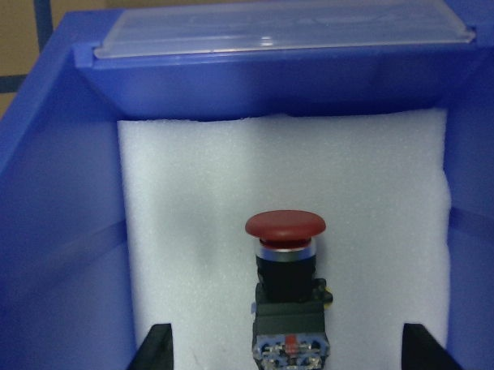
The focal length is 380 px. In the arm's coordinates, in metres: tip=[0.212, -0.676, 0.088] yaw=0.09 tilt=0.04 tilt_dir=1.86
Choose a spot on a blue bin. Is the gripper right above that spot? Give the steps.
Blue bin: pixel (67, 322)
Where the gripper would land: (288, 316)
Offset right in the image ≈ -0.088 m
Offset up in the image ≈ 0.011 m
Image right, in the arm's axes = (cos(yaw), sin(yaw)) = (cos(0.09), sin(0.09)) = (0.996, 0.090)
Image up, in the arm's axes = (-sin(yaw), cos(yaw)) = (-0.090, 0.996)
Move = offset right * image right + offset up * image up = -0.088 * (0.996, 0.090) + 0.011 * (-0.090, 0.996) = (-0.089, 0.003) m
New position = tip + move = (0.212, -0.676) + (-0.089, 0.003) = (0.123, -0.673) m
Distance to move = sqrt((-0.089)^2 + 0.003^2) = 0.089 m
Lined up (within 0.02 m)? 0.089 >= 0.02, so no
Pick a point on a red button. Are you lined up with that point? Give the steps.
Red button: pixel (289, 226)
Where the gripper would land: (288, 316)
Offset right in the image ≈ 0.001 m
Offset up in the image ≈ 0.043 m
Image right, in the arm's axes = (cos(yaw), sin(yaw)) = (cos(0.09), sin(0.09)) = (0.996, 0.090)
Image up, in the arm's axes = (-sin(yaw), cos(yaw)) = (-0.090, 0.996)
Move = offset right * image right + offset up * image up = 0.001 * (0.996, 0.090) + 0.043 * (-0.090, 0.996) = (-0.003, 0.043) m
New position = tip + move = (0.212, -0.676) + (-0.003, 0.043) = (0.209, -0.633) m
Distance to move = sqrt((-0.003)^2 + 0.043^2) = 0.043 m
Lined up (within 0.02 m)? 0.043 >= 0.02, so no
